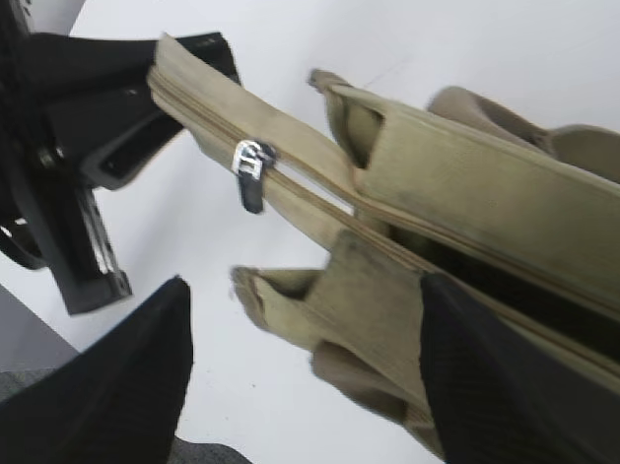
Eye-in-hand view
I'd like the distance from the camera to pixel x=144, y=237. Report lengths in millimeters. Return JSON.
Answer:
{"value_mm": 470}
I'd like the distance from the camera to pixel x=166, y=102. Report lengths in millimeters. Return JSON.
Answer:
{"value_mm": 173}
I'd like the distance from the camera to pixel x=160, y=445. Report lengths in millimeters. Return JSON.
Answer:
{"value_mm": 99}
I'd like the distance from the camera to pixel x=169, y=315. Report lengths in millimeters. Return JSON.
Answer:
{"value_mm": 101}
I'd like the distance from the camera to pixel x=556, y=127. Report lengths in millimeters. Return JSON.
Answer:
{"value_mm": 315}
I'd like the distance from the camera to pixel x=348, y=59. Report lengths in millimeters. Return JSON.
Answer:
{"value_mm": 400}
